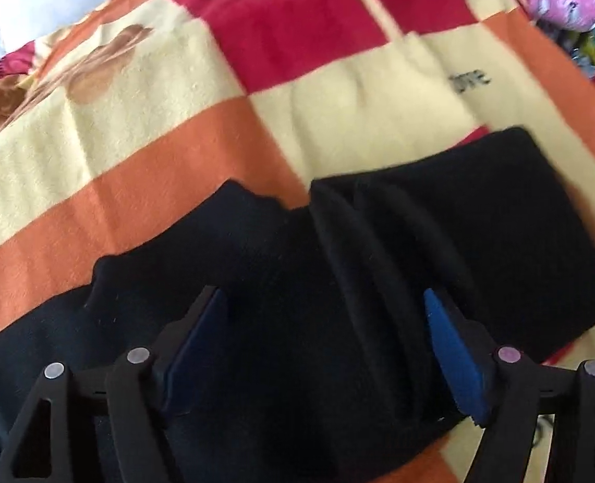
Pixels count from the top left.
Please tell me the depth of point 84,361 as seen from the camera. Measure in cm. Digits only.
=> 11.9
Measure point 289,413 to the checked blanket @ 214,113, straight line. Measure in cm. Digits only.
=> 16.5
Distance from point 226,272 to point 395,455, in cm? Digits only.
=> 10.8
